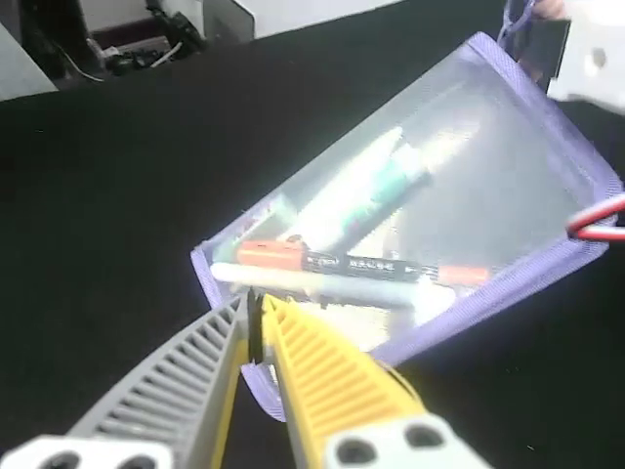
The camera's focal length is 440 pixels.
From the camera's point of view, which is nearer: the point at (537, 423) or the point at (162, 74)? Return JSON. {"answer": "point at (537, 423)"}
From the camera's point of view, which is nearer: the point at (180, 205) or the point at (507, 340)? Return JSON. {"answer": "point at (507, 340)"}
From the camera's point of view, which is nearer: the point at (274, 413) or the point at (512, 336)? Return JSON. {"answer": "point at (274, 413)"}
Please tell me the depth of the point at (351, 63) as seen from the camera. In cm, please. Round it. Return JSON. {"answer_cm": 47}
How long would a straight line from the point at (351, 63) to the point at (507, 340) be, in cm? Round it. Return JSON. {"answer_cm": 32}
